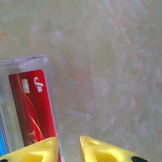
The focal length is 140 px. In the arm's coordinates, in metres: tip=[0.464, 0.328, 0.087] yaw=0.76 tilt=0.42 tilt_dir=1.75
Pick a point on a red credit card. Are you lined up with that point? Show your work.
Red credit card: pixel (34, 109)
Spot straight below the gripper: (54, 115)
Gap right in the image: about -0.022 m
Gap up in the image: about 0.021 m
Image right, in the arm's axes = (cos(yaw), sin(yaw)) = (cos(0.76), sin(0.76)) = (0.725, 0.689)
Image up, in the arm's axes = (-sin(yaw), cos(yaw)) = (-0.689, 0.725)
Move = gap right * image right + gap up * image up = -0.022 * (0.725, 0.689) + 0.021 * (-0.689, 0.725) = (-0.030, 0.000) m
Goal = tip + move = (0.464, 0.328) + (-0.030, 0.000) = (0.434, 0.328) m
Length of the move = sqrt((-0.030)^2 + 0.000^2) = 0.030 m
Lined up (within 0.02 m)? 0.030 >= 0.02, so no
